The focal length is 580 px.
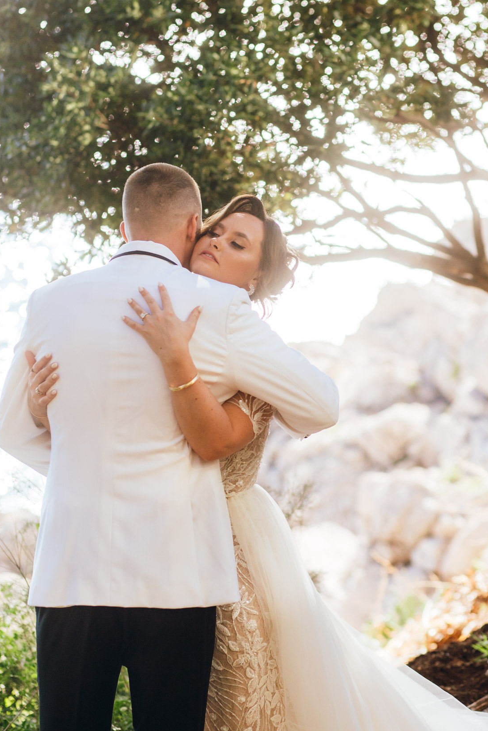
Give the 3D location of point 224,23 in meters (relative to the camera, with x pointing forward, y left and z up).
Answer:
(4.10, 0.14, 2.45)

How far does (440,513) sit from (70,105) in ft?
54.2

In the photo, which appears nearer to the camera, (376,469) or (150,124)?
(150,124)

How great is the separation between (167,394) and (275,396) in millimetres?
350

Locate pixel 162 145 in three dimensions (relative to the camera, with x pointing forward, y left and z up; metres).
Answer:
(3.94, 0.56, 1.50)

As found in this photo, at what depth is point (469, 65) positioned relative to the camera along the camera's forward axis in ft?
17.2

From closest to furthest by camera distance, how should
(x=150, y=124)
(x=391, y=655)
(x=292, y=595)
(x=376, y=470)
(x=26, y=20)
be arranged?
(x=292, y=595)
(x=150, y=124)
(x=26, y=20)
(x=391, y=655)
(x=376, y=470)

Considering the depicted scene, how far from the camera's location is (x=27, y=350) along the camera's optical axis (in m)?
1.93

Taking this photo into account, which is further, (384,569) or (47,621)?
(384,569)

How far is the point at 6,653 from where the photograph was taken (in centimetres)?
358

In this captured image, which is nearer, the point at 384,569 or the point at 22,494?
the point at 22,494

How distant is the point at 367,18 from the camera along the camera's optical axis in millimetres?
3740

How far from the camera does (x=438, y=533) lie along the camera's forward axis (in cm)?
1707

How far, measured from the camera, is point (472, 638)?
4397mm

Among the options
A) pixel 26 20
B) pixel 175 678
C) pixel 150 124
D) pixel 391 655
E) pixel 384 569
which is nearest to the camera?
pixel 175 678

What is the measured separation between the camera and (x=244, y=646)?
6.69ft

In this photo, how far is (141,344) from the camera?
1.73 meters

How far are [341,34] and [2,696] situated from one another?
14.9 feet

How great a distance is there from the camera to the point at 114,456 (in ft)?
5.51

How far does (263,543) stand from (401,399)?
2607cm

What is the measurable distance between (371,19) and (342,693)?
3.77m

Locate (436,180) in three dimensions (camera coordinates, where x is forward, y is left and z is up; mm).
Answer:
(5500, -1845, 1781)

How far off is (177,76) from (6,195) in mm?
1721
